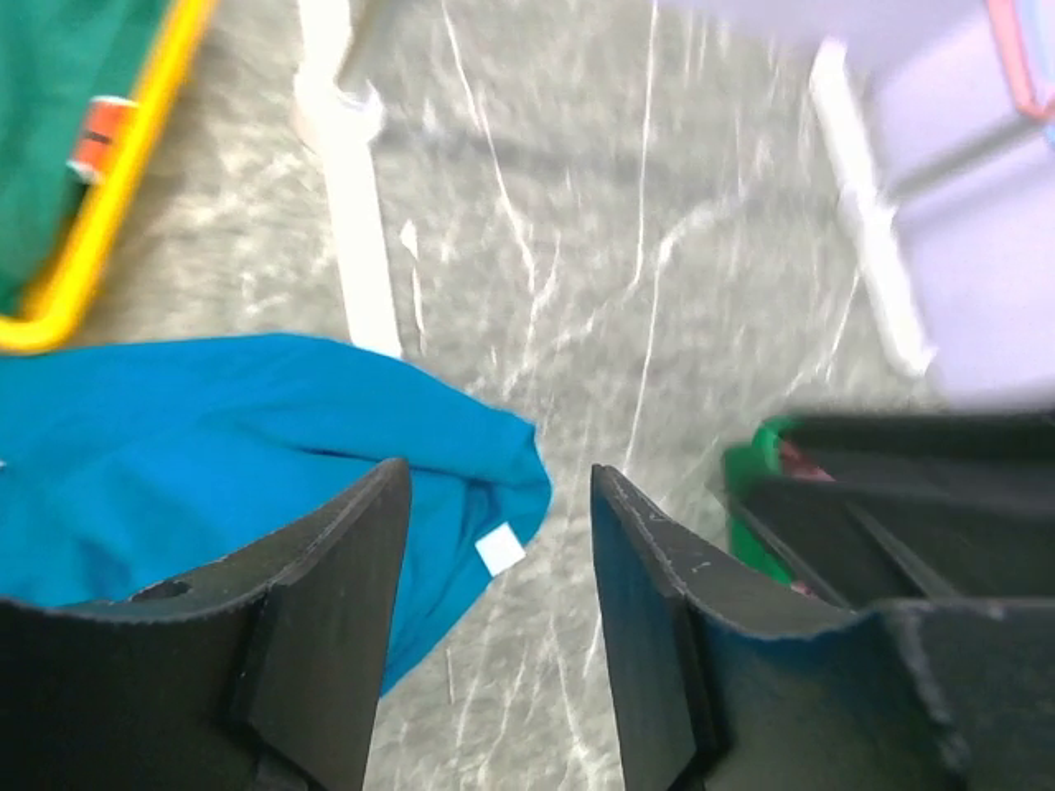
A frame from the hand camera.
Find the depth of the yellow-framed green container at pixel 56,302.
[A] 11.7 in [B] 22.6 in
[A] 11.7 in
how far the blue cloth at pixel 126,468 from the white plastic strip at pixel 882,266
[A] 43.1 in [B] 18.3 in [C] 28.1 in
[C] 28.1 in
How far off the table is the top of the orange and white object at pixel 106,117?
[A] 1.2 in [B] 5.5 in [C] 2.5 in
[C] 2.5 in
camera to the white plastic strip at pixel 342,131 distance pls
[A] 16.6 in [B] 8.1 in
[A] 16.6 in
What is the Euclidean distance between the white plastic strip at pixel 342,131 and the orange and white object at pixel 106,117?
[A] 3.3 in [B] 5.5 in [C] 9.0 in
[B] 5.5 in
